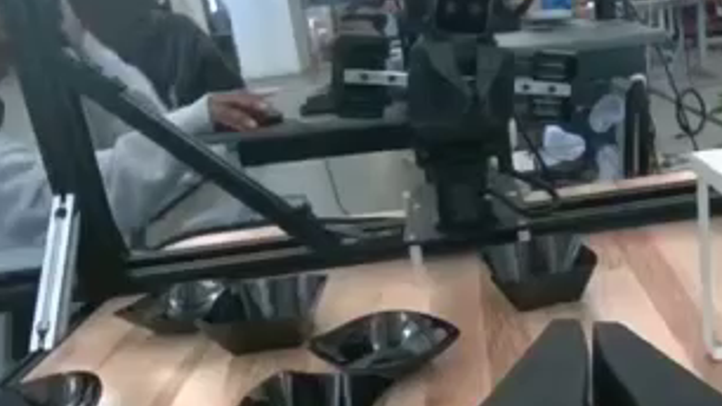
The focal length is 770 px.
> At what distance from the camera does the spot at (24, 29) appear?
73.5 centimeters
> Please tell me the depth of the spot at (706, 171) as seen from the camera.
39.8 centimeters
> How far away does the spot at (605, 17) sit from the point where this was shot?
177.7 centimeters
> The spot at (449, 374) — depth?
49.9 centimeters
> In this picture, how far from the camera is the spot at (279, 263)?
77.1 centimeters
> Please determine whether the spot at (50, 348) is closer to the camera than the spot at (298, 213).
yes
